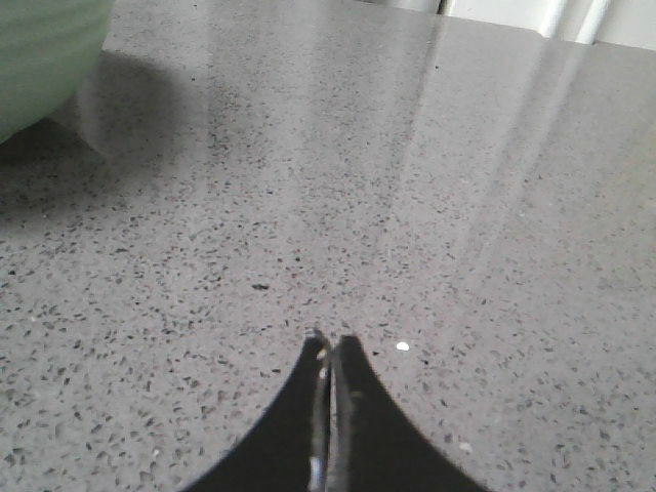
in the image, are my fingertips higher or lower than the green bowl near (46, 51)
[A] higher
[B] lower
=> B
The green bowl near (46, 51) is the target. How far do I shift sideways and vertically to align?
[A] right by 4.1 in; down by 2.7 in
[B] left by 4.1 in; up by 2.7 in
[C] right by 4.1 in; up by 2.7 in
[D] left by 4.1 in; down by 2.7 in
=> B
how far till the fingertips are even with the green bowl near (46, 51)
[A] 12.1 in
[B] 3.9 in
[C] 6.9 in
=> B
